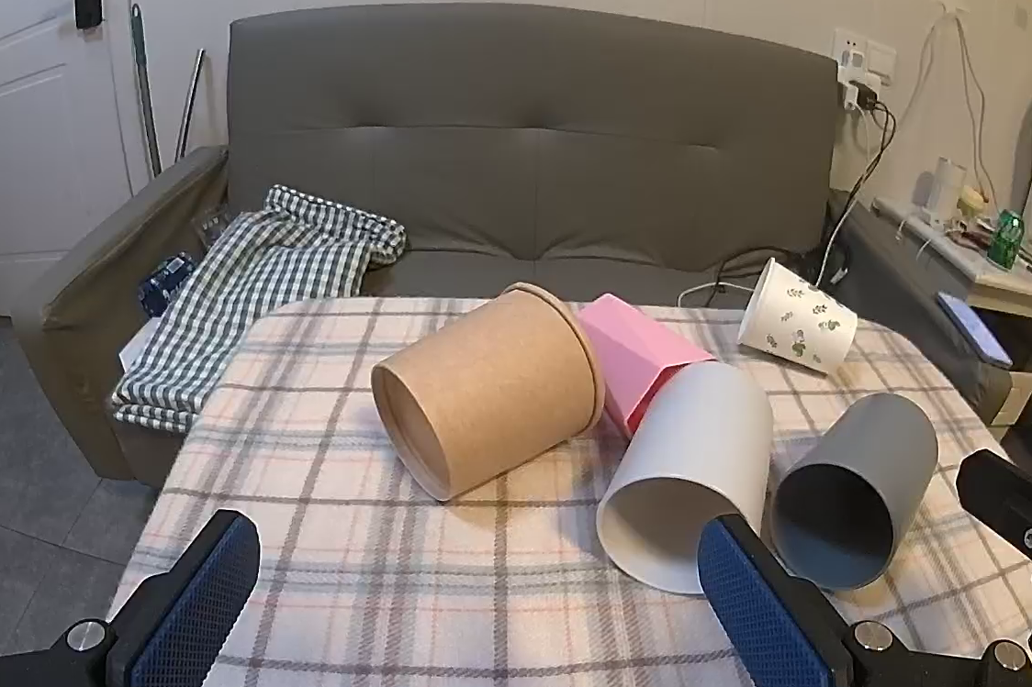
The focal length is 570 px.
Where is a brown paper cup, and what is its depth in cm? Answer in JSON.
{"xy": [505, 383], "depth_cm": 25.2}
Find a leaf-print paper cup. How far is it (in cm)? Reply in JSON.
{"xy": [790, 317], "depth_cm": 35.9}
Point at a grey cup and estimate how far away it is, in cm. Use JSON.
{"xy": [846, 504], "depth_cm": 26.2}
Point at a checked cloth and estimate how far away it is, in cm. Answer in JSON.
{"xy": [306, 247], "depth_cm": 85.0}
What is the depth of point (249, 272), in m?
0.792
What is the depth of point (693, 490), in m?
0.246
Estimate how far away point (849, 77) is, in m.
0.847
